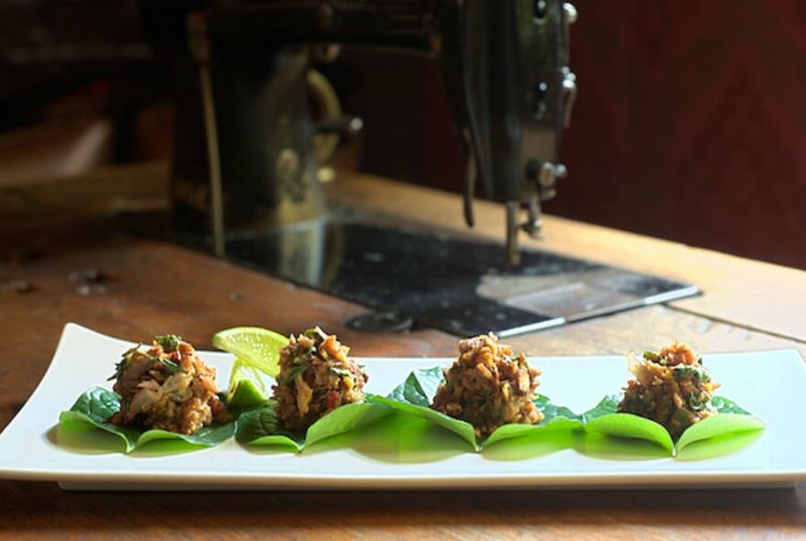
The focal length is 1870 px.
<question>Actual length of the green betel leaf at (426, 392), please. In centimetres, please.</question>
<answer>8.8</answer>
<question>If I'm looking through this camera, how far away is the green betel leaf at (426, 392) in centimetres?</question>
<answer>78.9</answer>
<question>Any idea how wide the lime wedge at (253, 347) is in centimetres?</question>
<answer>1.8</answer>
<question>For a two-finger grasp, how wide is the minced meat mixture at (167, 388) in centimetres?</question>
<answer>4.6</answer>
